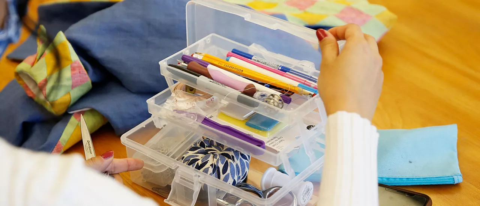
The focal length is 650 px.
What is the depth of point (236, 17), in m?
0.769
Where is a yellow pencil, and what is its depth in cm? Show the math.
Pixel: (251, 73)
Endpoints: (194, 55), (312, 94)
Size in pixels = √((312 − 194)² + (94 − 55)²) = 124 px
Real size ≈ 13.3 cm
Distance from the camera = focal length × real size ÷ size in pixels = 650 × 13.3 ÷ 124 = 69.7 cm
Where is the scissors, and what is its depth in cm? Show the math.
Pixel: (87, 142)
Endpoints: (80, 115), (106, 176)
Size in pixels = √((106 − 80)² + (176 − 115)²) = 66 px
Real size ≈ 7.5 cm
Distance from the camera = focal length × real size ÷ size in pixels = 650 × 7.5 ÷ 66 = 73.9 cm
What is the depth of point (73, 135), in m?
0.790
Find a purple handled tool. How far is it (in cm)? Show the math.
Pixel: (224, 128)
Endpoints: (176, 109), (264, 145)
Size in pixels = √((264 − 176)² + (145 − 109)²) = 95 px
Real size ≈ 10.0 cm
Distance from the camera = focal length × real size ÷ size in pixels = 650 × 10.0 ÷ 95 = 68.4 cm
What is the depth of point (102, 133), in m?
0.821
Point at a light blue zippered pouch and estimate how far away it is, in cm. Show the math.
Pixel: (410, 157)
Endpoints: (279, 167), (456, 153)
Size in pixels = √((456 − 279)² + (167 − 153)²) = 178 px
Real size ≈ 20.9 cm
Distance from the camera = focal length × real size ÷ size in pixels = 650 × 20.9 ÷ 178 = 76.3 cm
